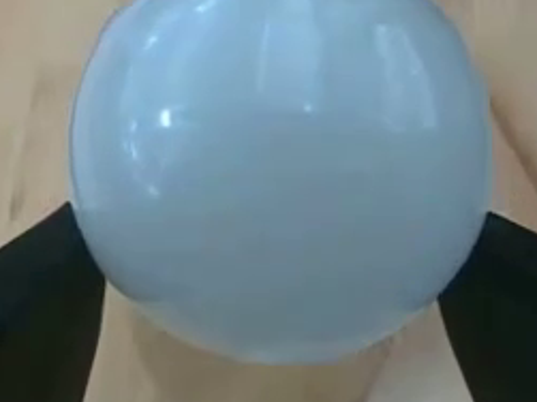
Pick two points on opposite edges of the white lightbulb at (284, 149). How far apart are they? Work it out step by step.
Physical size ≈ 5.3 cm
Edges: (71, 149), (488, 149)
Size in the image = 488 - 71 = 417 px
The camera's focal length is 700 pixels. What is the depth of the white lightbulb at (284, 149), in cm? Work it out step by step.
Distance = focal length · physical size / size in the image = 700 · 5.3 / 417 = 8.9 cm
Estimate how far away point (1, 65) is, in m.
0.460
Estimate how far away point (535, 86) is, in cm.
41.7
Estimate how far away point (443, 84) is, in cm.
8.5
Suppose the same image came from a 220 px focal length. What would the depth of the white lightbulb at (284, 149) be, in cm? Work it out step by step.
Distance = focal length · physical size / size in the image = 220 · 5.3 / 417 = 2.8 cm
